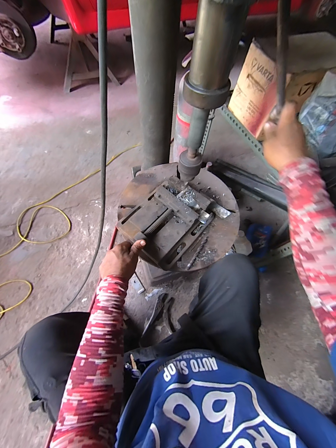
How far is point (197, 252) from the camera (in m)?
0.519
